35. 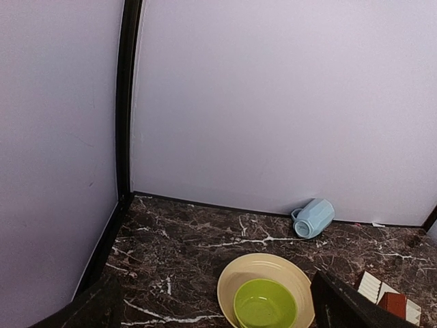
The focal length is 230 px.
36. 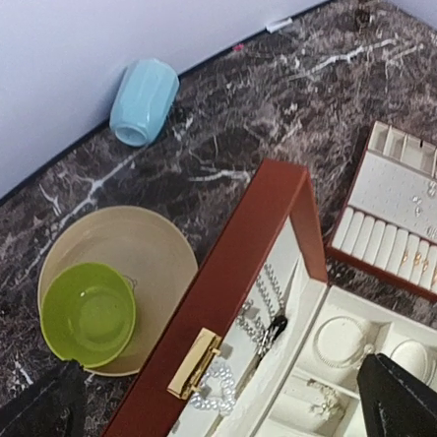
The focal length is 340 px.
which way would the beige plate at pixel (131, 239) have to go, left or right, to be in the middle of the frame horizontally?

right

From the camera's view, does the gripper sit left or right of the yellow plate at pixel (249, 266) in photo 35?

left

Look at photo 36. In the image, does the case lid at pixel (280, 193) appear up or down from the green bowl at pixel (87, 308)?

up

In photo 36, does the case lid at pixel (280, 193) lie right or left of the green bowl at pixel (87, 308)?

right

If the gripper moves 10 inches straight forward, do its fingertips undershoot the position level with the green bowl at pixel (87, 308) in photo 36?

No.

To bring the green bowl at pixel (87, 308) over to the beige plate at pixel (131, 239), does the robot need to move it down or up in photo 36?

up

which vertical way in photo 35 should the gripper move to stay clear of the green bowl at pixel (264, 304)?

up

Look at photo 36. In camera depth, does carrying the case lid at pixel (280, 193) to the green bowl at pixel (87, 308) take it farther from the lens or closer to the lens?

farther

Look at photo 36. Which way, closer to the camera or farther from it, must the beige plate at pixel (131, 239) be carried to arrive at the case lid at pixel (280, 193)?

closer

